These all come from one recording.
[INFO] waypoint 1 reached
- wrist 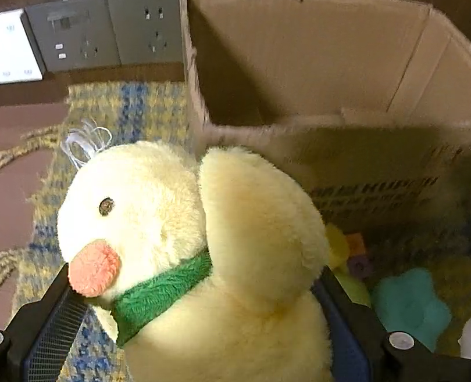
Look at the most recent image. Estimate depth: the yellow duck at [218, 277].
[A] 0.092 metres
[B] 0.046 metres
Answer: [A]
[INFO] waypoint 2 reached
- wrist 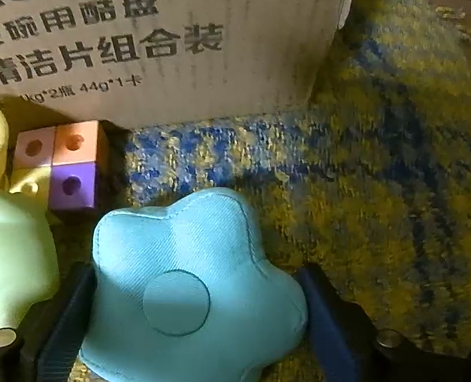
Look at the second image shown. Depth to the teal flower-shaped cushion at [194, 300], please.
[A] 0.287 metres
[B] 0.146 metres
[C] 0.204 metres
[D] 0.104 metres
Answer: [D]
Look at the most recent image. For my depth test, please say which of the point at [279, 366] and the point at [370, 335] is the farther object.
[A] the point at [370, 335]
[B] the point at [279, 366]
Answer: [B]
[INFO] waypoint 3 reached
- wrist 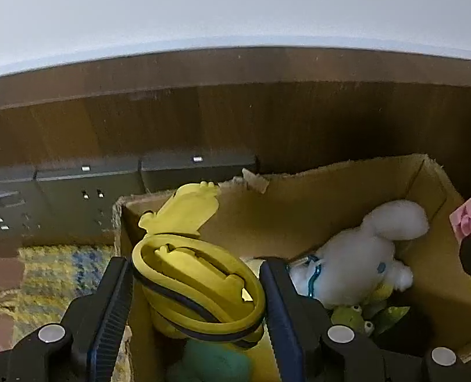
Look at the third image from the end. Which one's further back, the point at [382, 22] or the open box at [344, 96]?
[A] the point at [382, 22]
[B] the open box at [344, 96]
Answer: [B]
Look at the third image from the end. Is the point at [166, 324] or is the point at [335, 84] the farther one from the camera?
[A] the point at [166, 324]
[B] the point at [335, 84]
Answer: [B]
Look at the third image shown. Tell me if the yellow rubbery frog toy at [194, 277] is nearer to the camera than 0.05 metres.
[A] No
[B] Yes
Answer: [A]
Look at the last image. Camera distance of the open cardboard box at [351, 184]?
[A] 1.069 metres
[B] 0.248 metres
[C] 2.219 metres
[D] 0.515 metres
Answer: [B]
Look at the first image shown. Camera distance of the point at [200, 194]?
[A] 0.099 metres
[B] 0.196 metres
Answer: [A]
